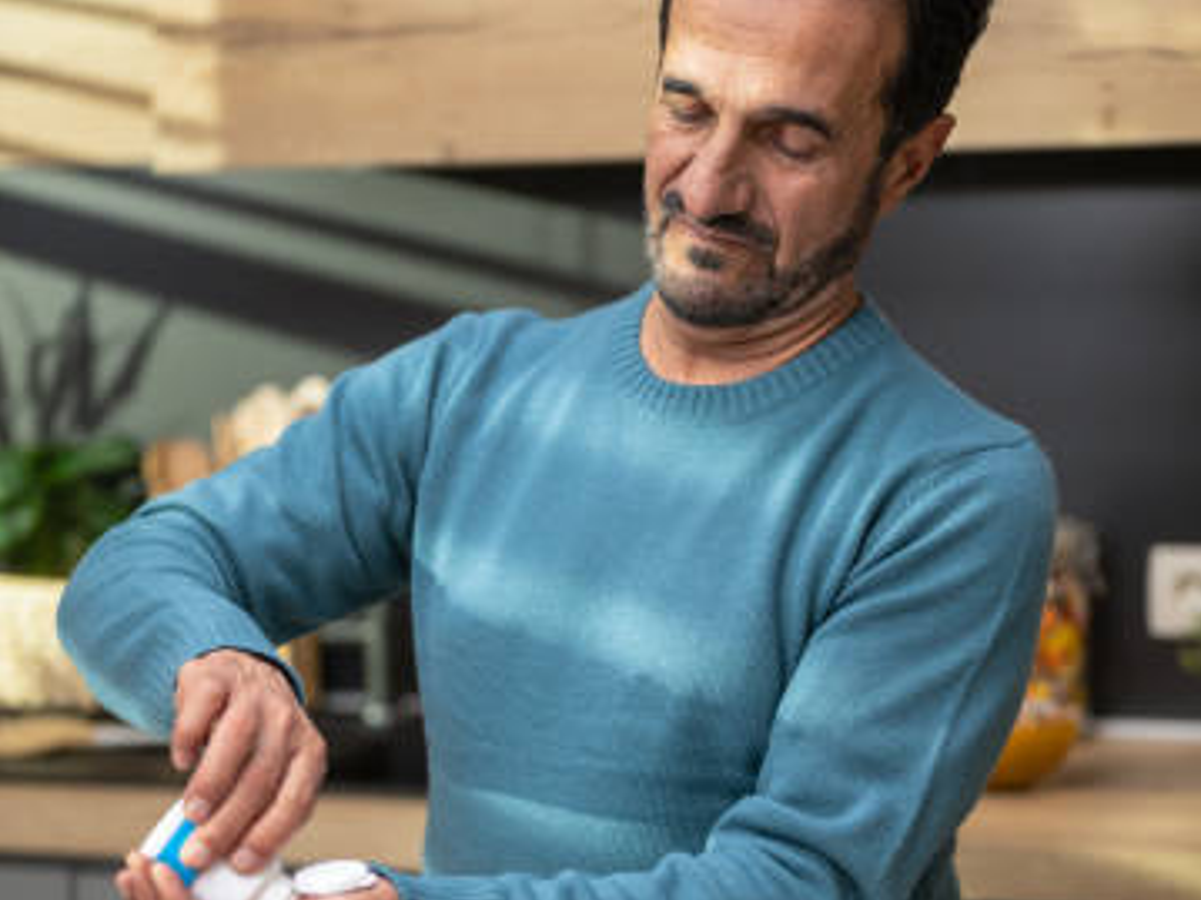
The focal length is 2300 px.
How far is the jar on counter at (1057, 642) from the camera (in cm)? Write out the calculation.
Endpoints: (1092, 525), (1021, 792)
Real size ≈ 31.8 cm
Size in pixels = √((1092 − 1021)² + (792 − 525)²) = 276 px
Distance = focal length × real size / size in pixels = 2300 × 31.8 / 276 = 265.0 cm
